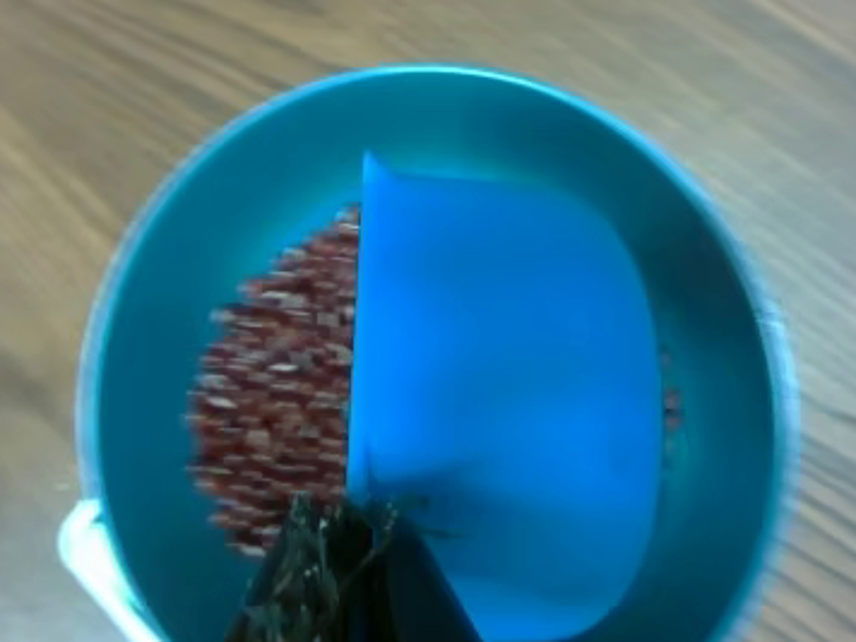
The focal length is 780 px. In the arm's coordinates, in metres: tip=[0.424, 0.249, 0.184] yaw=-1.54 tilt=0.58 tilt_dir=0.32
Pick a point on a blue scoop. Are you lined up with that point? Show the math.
Blue scoop: at (508, 369)
Where the gripper would land: (468, 427)
Offset right in the picture ≈ 0.017 m
Offset up in the picture ≈ 0.022 m
Picture right, in the arm's axes = (cos(yaw), sin(yaw)) = (cos(-1.54), sin(-1.54)) = (0.031, -1.000)
Picture up, in the arm's axes = (-sin(yaw), cos(yaw)) = (1.000, 0.031)
Move = offset right * picture right + offset up * picture up = 0.017 * (0.031, -1.000) + 0.022 * (1.000, 0.031) = (0.023, -0.016) m
Target = tip + move = (0.424, 0.249) + (0.023, -0.016) = (0.447, 0.233) m
Distance to move = sqrt(0.023^2 + (-0.016)^2) = 0.028 m
Lined up (within 0.02 m)? 0.028 >= 0.02, so no
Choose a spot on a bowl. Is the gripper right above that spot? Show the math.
Bowl: at (450, 121)
Where the gripper would land: (468, 427)
Offset right in the picture ≈ 0.002 m
Offset up in the picture ≈ 0.087 m
Picture right, in the arm's axes = (cos(yaw), sin(yaw)) = (cos(-1.54), sin(-1.54)) = (0.031, -1.000)
Picture up, in the arm's axes = (-sin(yaw), cos(yaw)) = (1.000, 0.031)
Move = offset right * picture right + offset up * picture up = 0.002 * (0.031, -1.000) + 0.087 * (1.000, 0.031) = (0.087, 0.001) m
Target = tip + move = (0.424, 0.249) + (0.087, 0.001) = (0.511, 0.250) m
Distance to move = sqrt(0.087^2 + 0.001^2) = 0.087 m
Lined up (within 0.02 m)? 0.087 >= 0.02, so no
